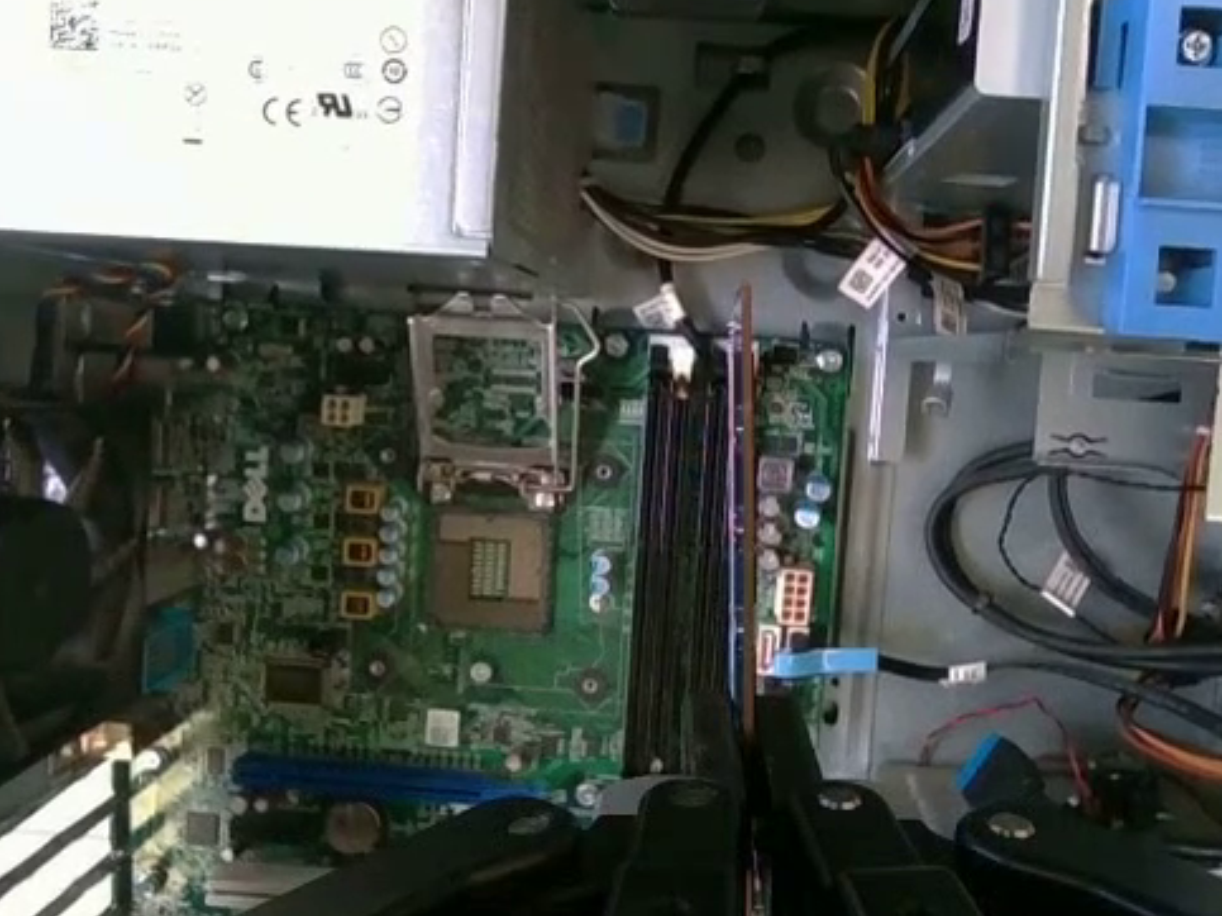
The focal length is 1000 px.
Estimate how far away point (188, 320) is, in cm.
33.8
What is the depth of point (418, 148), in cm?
19.6
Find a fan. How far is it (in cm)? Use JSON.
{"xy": [1, 517], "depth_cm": 23.8}
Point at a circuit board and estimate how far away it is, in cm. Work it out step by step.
Pixel: (411, 656)
Edges: (171, 627), (628, 655)
Size in pixels = sqrt((628 - 171)^2 + (655 - 627)^2) = 458 px
Actual size: about 16.0 cm
Distance = focal length * actual size / size in pixels = 1000 * 16.0 / 458 = 34.9 cm
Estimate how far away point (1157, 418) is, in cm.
29.4
